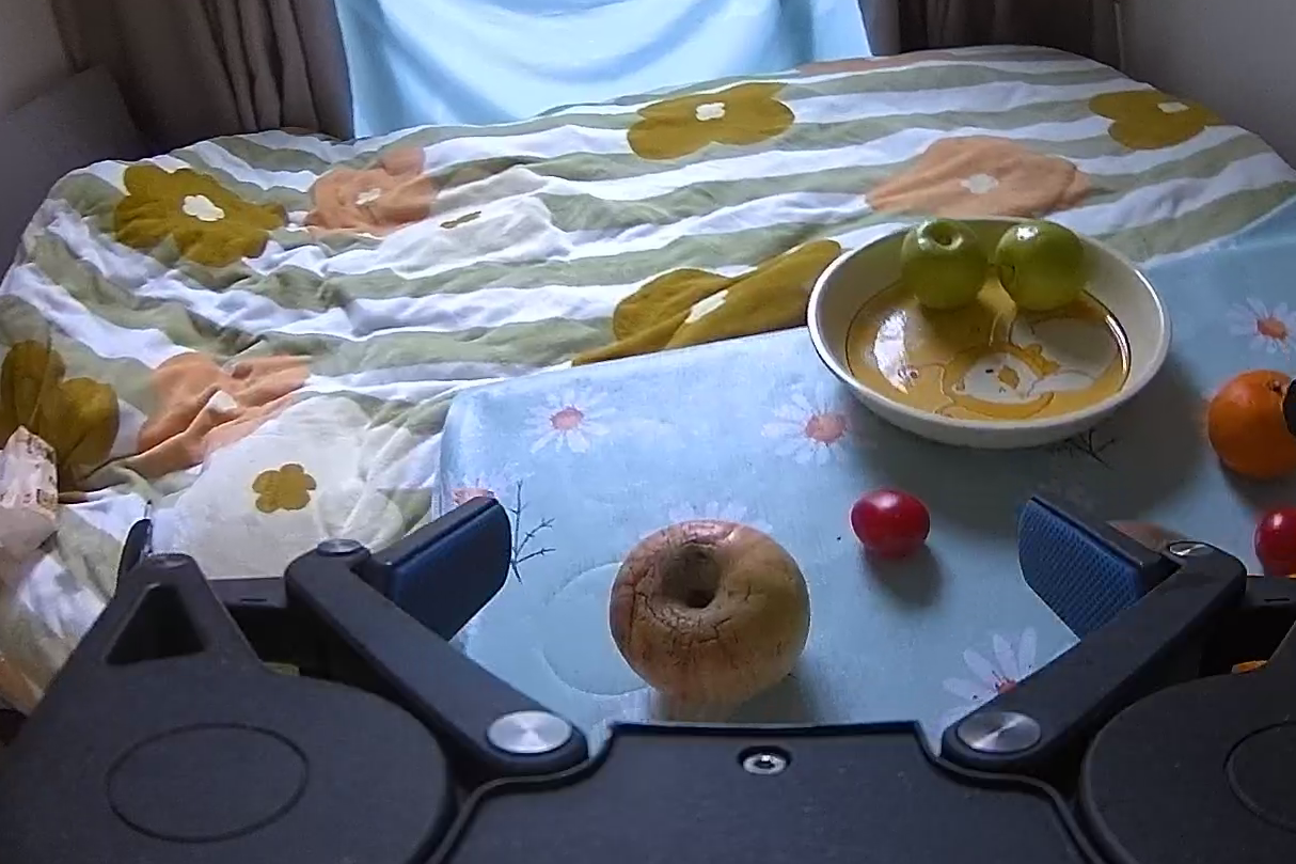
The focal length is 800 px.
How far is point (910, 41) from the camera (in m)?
1.617
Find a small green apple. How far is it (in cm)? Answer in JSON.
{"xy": [946, 264], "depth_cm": 43.9}
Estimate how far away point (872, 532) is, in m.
0.325
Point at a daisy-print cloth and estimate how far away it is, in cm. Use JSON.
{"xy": [951, 616], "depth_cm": 30.3}
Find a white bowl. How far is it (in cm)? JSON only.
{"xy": [869, 269], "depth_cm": 48.2}
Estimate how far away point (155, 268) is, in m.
0.908
